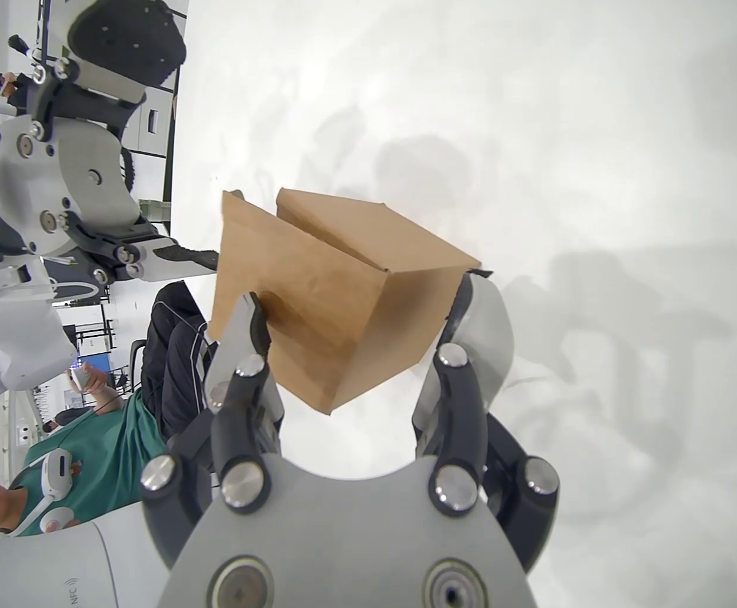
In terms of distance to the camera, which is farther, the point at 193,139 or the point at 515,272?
the point at 193,139

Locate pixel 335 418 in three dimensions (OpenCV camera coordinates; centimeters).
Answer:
(-3.5, 11.0, 27.8)

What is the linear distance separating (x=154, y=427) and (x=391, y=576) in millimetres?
1026

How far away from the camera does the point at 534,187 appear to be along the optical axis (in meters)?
0.14

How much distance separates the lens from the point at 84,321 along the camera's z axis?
3.36 metres

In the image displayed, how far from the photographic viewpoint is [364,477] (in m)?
0.26

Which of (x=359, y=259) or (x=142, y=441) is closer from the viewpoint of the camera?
(x=359, y=259)

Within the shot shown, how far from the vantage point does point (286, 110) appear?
0.847 ft

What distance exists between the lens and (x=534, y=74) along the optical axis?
0.412ft

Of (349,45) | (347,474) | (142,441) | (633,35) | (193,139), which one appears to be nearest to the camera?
(633,35)

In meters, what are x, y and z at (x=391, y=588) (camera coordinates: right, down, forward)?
(0.004, 0.052, 0.051)

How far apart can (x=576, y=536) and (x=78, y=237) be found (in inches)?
12.99

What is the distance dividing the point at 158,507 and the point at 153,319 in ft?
3.28

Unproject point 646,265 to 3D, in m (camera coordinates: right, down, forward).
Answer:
(0.113, -0.016, 0.112)

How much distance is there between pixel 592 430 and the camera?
134 millimetres

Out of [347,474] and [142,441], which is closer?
[347,474]

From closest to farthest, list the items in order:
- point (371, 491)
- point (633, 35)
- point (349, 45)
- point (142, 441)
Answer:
point (371, 491) → point (633, 35) → point (349, 45) → point (142, 441)

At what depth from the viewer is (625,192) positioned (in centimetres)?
11.2

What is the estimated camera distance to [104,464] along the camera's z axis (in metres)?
0.77

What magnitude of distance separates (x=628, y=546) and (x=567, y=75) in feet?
0.72

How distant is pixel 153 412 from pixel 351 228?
1.00 m

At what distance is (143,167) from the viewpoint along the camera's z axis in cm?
242.5

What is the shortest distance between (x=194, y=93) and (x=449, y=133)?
0.46 m
